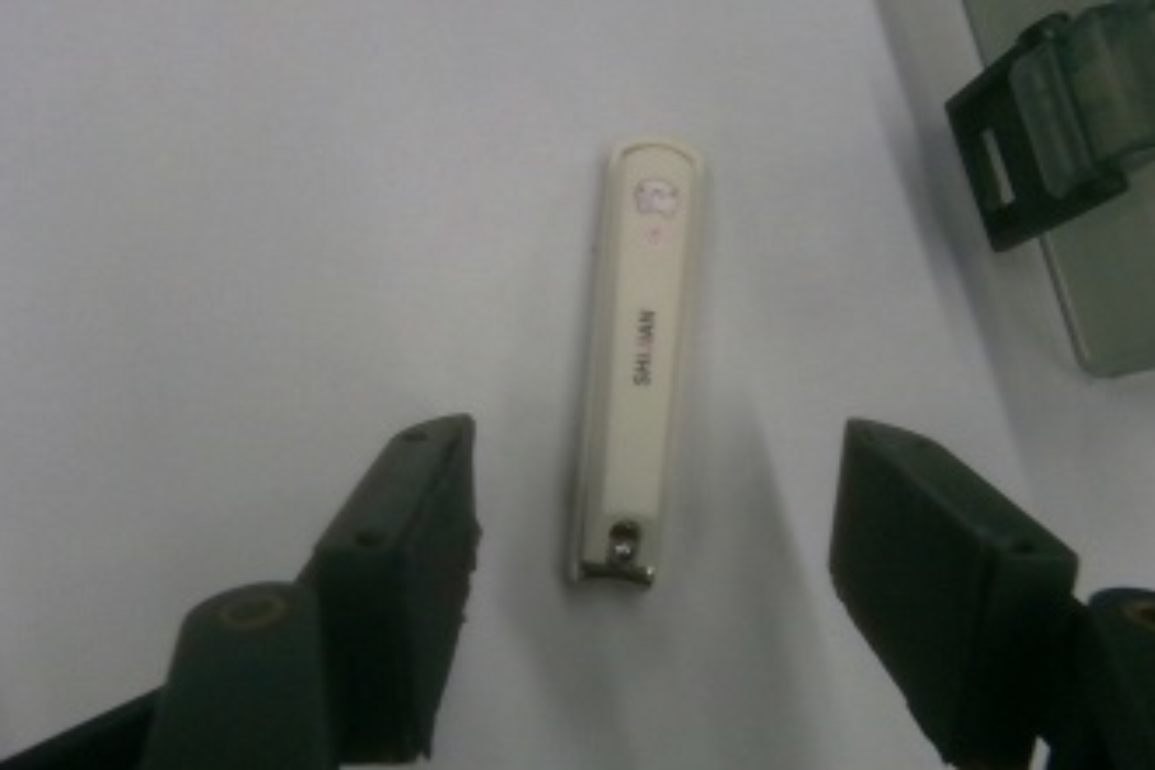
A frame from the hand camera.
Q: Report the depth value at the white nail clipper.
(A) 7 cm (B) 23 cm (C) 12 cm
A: C
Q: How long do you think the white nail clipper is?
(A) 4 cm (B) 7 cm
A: B
